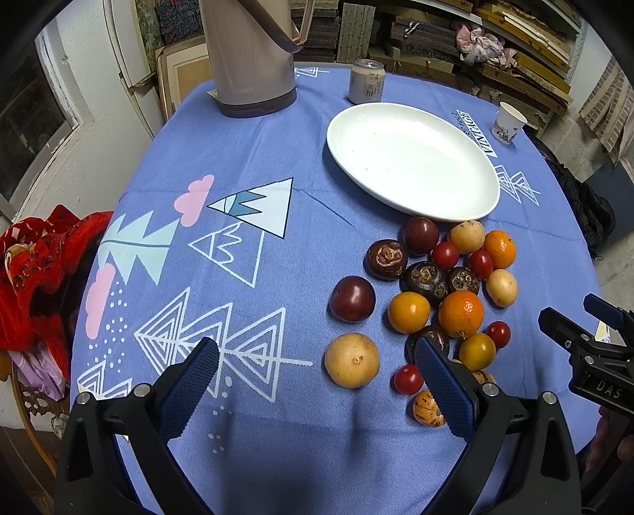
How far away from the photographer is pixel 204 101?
1.316ft

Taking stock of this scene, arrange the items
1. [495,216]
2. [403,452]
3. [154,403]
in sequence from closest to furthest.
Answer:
[154,403]
[403,452]
[495,216]

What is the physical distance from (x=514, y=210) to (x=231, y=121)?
50.8cm

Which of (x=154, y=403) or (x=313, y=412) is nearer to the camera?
(x=154, y=403)

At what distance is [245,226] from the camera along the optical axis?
264 millimetres

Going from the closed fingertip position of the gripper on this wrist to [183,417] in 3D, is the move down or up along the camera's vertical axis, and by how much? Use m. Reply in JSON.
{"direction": "down", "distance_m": 0.021}

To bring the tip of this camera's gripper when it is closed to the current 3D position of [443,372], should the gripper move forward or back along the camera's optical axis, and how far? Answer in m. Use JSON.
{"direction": "back", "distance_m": 0.050}

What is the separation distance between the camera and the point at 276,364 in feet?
0.667

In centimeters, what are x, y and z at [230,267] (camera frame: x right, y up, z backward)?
(-9.2, 0.3, -24.2)

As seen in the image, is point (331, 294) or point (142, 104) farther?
point (142, 104)

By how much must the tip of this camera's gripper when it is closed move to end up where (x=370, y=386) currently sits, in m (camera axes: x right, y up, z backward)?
(0.047, -0.069, -0.064)

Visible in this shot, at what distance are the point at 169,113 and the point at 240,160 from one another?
1359 mm

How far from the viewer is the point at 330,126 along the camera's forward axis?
29.0 centimetres

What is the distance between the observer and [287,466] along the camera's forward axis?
0.530 feet

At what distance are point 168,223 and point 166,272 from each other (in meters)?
0.072

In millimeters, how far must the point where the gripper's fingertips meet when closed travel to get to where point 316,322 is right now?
90

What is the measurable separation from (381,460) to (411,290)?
0.537ft

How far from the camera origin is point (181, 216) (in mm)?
271

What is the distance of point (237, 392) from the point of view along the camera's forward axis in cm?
19.1

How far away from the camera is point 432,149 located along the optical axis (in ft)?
1.063

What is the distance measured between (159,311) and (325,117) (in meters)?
0.384

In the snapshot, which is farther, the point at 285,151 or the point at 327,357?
the point at 285,151

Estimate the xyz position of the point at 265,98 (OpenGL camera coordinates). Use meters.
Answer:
(-0.092, 0.301, -0.343)

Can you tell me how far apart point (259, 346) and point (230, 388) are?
1.92 inches

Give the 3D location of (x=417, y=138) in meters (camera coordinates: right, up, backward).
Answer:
(0.162, 0.215, -0.334)

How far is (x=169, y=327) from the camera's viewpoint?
0.698 feet

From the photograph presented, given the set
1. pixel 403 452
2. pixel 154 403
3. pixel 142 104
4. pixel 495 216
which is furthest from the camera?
pixel 142 104
